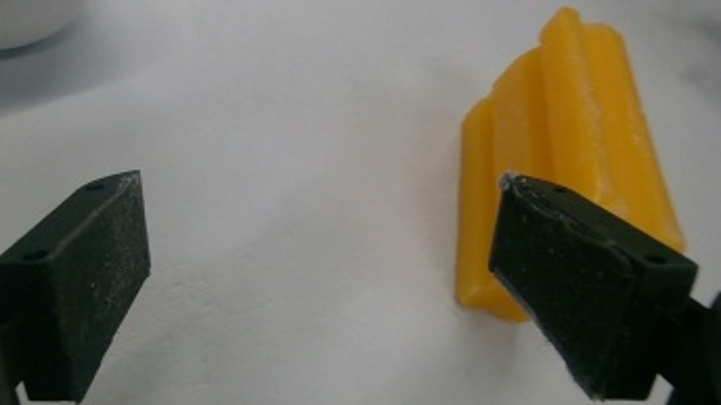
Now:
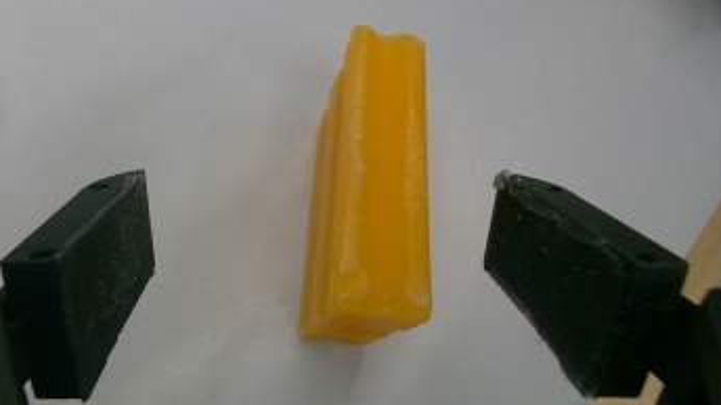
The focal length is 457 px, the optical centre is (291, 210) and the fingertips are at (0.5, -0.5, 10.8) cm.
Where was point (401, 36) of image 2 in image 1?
[600, 26]
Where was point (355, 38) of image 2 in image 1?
[560, 20]
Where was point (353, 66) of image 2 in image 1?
[562, 42]
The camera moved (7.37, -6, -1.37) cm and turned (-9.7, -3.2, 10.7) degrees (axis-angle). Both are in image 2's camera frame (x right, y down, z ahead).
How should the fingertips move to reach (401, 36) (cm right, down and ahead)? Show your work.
Same point in image 1: (600, 26)
Lens distortion: small
Without the rotation = (600, 26) rotated by (9.7, 3.2, -10.7) degrees = (620, -149)
Parallax in x = 620 - 401 = 219 px
Pixels from centre = 620 - 291 = 329 px
Depth = (focal length * move right - pixels from centre * move ahead) / parallax = (457 * 7.37 - 329 * (-1.37)) / 219 = (3368.09 - (-450.73)) / 219 = 3818.82 / 219 = 17.4 cm
Right of the camera = (x - centre x) * depth / focal length = (401 - 291) * 17.4 / 457 = 4.2 cm
Down from the camera = (y - centre y) * depth / focal length = (36 - 210) * 17.4 / 457 = -6.6 cm
Offset = (right, down, depth) - fingertips = (4.2, -6.6, 17.4) - (0.5, -0.5, 10.8) = (3.7, -6.1, 6.6) cm
Between the fingers? no
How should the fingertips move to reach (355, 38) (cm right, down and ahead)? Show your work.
Same point in image 1: (560, 20)
Lens distortion: small
Without the rotation = (560, 20) rotated by (9.7, 3.2, -10.7) degrees = (572, -146)
Parallax in x = 572 - 355 = 217 px
Pixels from centre = 572 - 291 = 281 px
Depth = (focal length * move right - pixels from centre * move ahead) / parallax = (457 * 7.37 - 281 * (-1.37)) / 217 = (3368.09 - (-384.97)) / 217 = 3753.06 / 217 = 17.3 cm
Right of the camera = (x - centre x) * depth / focal length = (355 - 291) * 17.3 / 457 = 2.4 cm
Down from the camera = (y - centre y) * depth / focal length = (38 - 210) * 17.3 / 457 = -6.5 cm
Offset = (right, down, depth) - fingertips = (2.4, -6.5, 17.3) - (0.5, -0.5, 10.8) = (1.9, -6.0, 6.5) cm
Between the fingers? no
